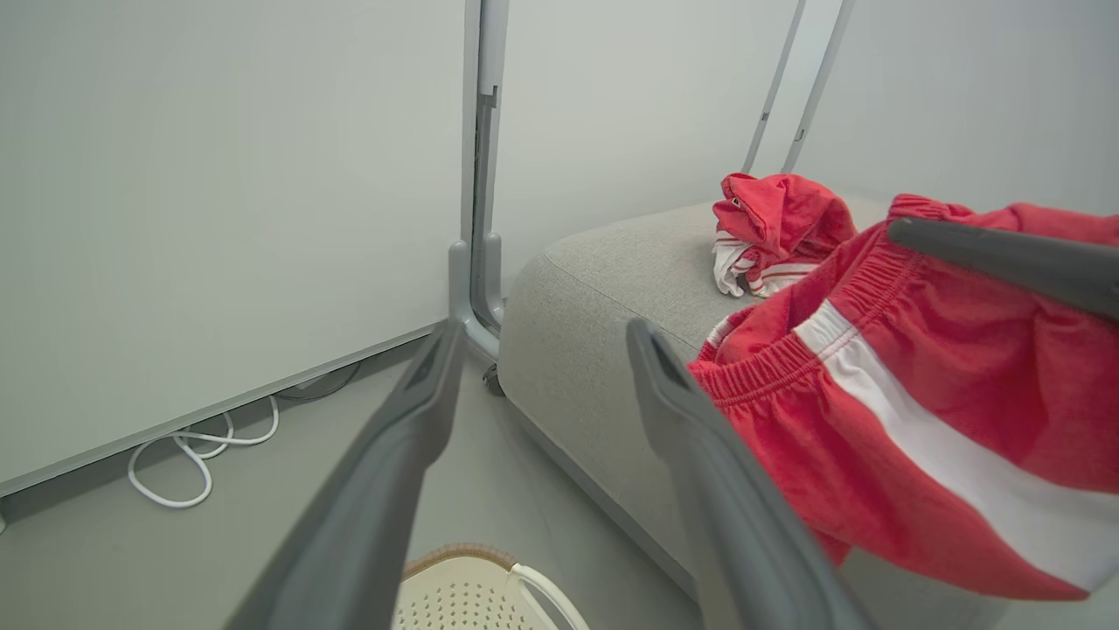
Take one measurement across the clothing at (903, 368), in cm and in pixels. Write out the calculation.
Physical size ~ 14.7 cm
Endpoints: (903, 195), (903, 567)
Size in pixels = 567 - 195 = 372 px
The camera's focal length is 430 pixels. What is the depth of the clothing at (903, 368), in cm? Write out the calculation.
Distance = focal length * physical size / size in pixels = 430 * 14.7 / 372 = 17.0 cm
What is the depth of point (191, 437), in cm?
61.1
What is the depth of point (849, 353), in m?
0.169
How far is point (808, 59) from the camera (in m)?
1.223
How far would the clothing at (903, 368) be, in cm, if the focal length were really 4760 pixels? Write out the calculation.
Distance = focal length * physical size / size in pixels = 4760 * 14.7 / 372 = 188.1 cm
